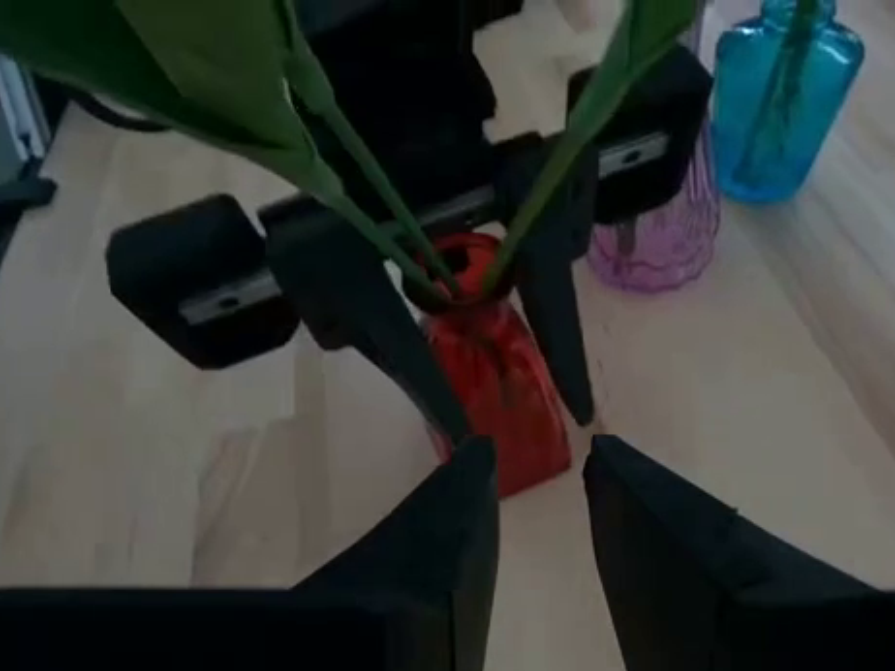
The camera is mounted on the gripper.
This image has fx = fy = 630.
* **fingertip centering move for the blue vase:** 13 cm right; 8 cm up.
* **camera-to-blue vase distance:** 29 cm.
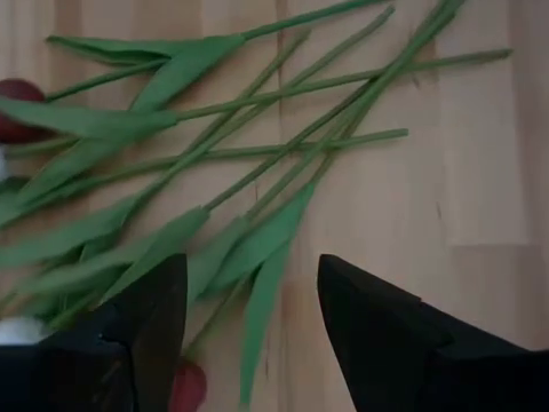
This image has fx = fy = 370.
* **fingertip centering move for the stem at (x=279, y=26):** 2 cm right; 8 cm up.
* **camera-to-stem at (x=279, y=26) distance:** 21 cm.
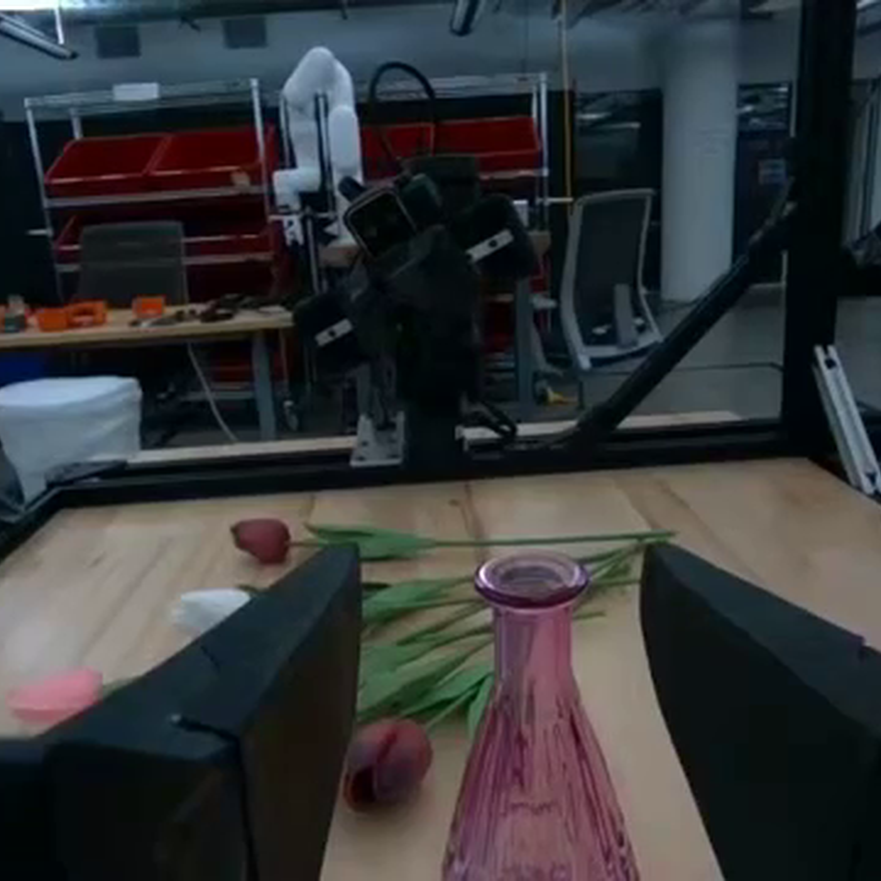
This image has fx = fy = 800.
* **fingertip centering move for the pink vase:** 2 cm right; 13 cm down.
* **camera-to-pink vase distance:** 24 cm.
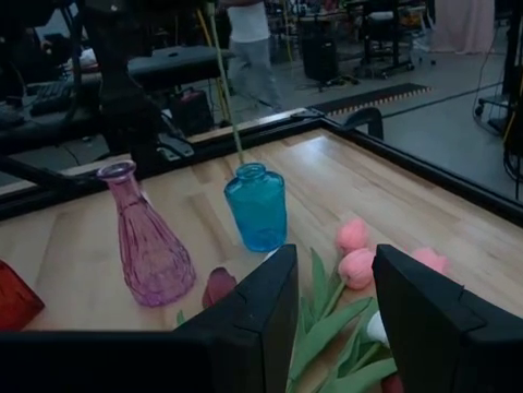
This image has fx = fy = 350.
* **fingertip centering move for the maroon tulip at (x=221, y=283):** 9 cm left; 14 cm down.
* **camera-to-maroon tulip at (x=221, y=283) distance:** 33 cm.
